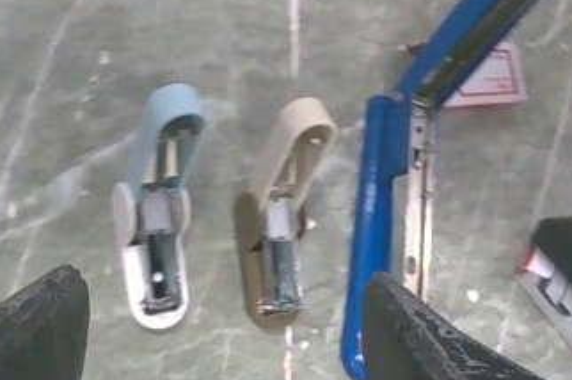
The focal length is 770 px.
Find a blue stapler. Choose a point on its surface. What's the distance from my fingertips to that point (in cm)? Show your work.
Where the fingertips would meet: pixel (222, 281), depth ≈ 14.9 cm
Blue stapler: pixel (148, 203), depth ≈ 33.5 cm
Forward = object depth − fingertip depth = 33.5 − 14.9 = 18.6 cm
Right of the fingertips ≈ -4.0 cm
Down from the fingertips ≈ -1.2 cm
Straight-line distance = √(forward² + right² + down²) = √(18.6² + (-4.0)² + (-1.2)²) = 19.1 cm
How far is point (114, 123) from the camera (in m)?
0.355
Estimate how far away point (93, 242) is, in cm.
34.2
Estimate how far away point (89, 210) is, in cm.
34.3
